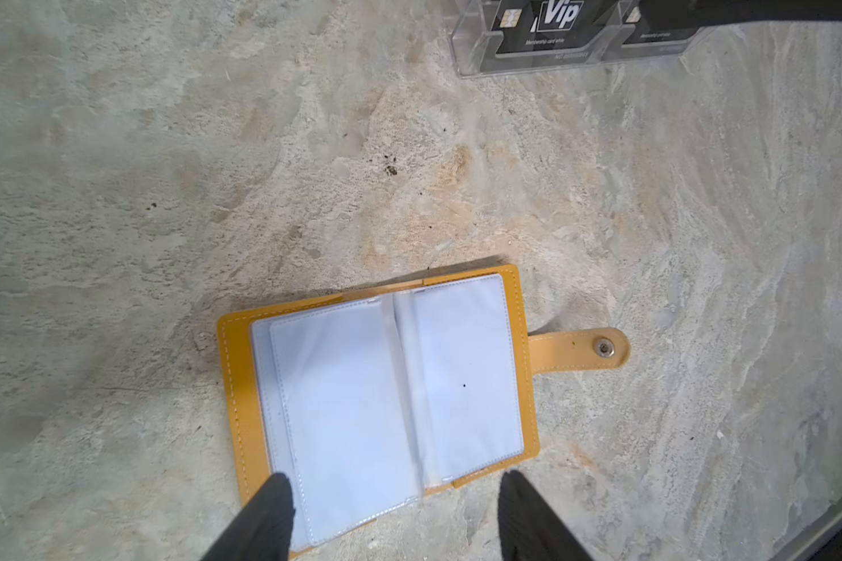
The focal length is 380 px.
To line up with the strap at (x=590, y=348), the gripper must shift right.
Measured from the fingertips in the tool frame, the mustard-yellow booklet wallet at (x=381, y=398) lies 0.8 cm left, 4.7 cm down and 7.5 cm forward.
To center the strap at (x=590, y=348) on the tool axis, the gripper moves 10.6 cm right and 4.4 cm down.
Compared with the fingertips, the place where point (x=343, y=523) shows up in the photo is lower.
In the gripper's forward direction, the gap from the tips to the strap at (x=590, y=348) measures 10.7 cm.
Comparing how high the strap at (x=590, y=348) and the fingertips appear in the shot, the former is higher.
